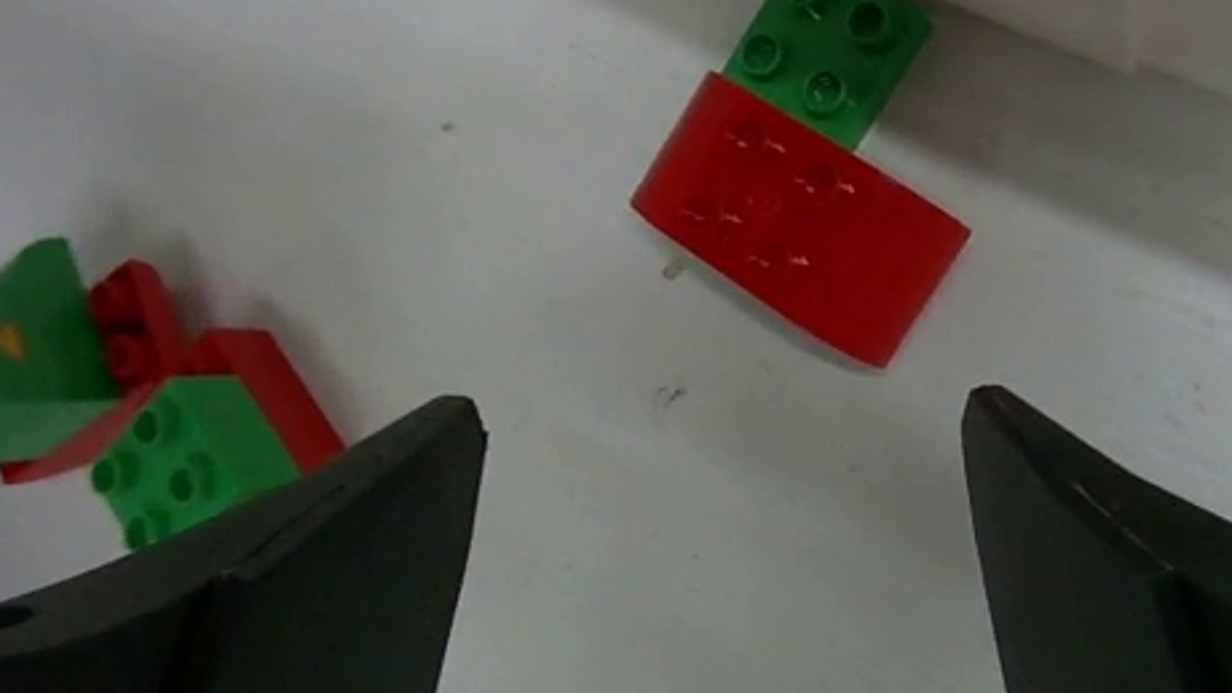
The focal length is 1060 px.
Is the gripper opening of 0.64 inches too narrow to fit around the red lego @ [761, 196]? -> yes
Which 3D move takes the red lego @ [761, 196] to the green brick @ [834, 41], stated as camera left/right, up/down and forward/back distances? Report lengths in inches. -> 0.6 inches to the right, then 1.3 inches up, then 0.7 inches forward
